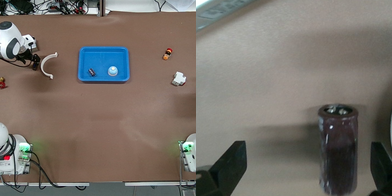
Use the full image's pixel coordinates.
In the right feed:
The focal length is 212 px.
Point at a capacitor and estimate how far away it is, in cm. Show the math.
Position in the image: (338, 150)
Opposite edges: (320, 150), (357, 150)
Span in pixels = 357 - 320 = 37 px
Real span ~ 2.6 cm
Depth = focal length * real span / span in pixels = 212 * 2.6 / 37 = 14.9 cm
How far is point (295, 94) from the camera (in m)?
0.168
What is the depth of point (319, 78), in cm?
16.6
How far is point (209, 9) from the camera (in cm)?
13.4
